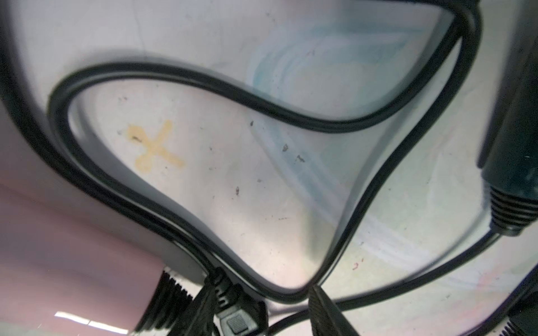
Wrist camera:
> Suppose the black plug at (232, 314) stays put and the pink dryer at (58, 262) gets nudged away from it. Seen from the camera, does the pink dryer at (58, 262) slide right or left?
left
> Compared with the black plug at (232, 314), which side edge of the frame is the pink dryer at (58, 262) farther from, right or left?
right
